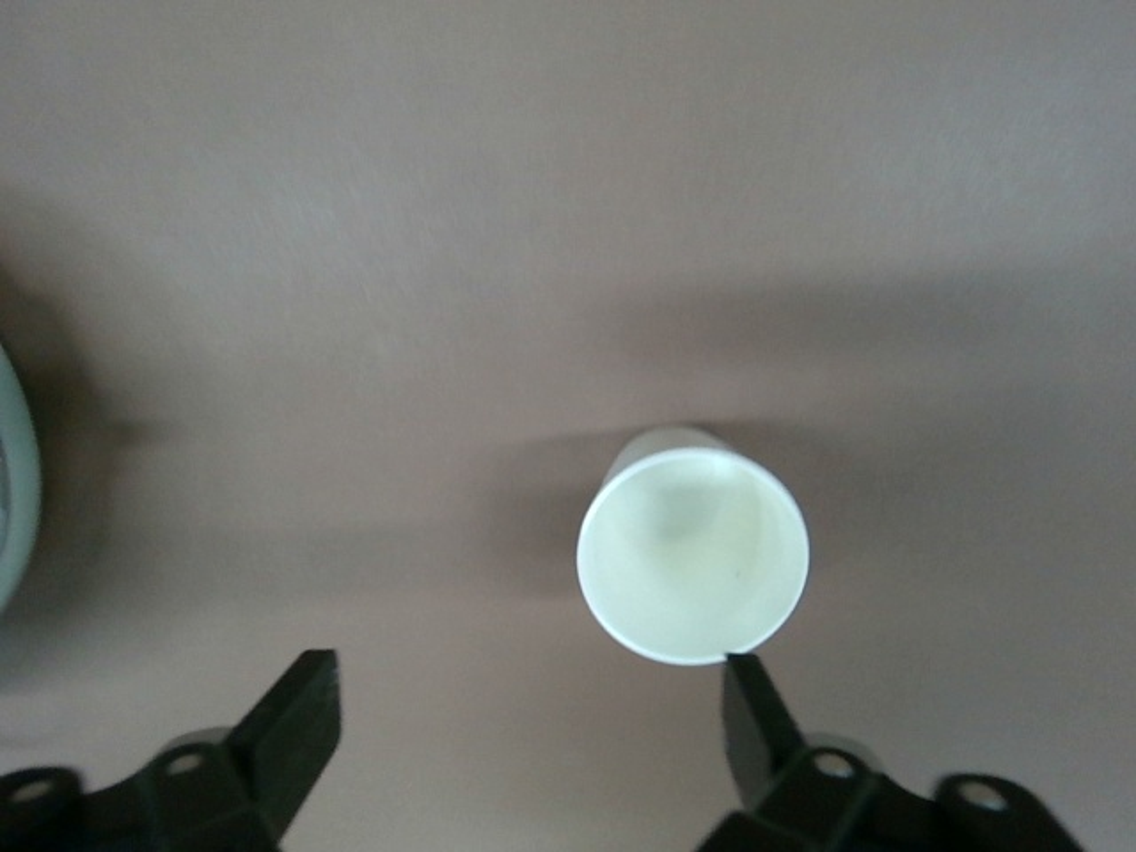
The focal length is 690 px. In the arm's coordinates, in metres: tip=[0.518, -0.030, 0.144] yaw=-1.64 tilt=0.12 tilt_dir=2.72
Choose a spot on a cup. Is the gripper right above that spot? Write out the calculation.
Cup: at (693, 551)
Spot straight below the gripper: (565, 502)
Offset right in the image ≈ 0.059 m
Offset up in the image ≈ -0.021 m
Image right, in the arm's axes = (cos(yaw), sin(yaw)) = (cos(-1.64), sin(-1.64)) = (-0.069, -0.998)
Image up, in the arm's axes = (-sin(yaw), cos(yaw)) = (0.998, -0.069)
Move = offset right × image right + offset up × image up = 0.059 × (-0.069, -0.998) + (-0.021) × (0.998, -0.069) = (-0.025, -0.057) m
Goal = tip + move = (0.518, -0.030) + (-0.025, -0.057) = (0.493, -0.087) m
Distance to move = √((-0.025)² + (-0.057)²) = 0.062 m
Lined up (within 0.02 m)? 0.062 ≥ 0.02, so no
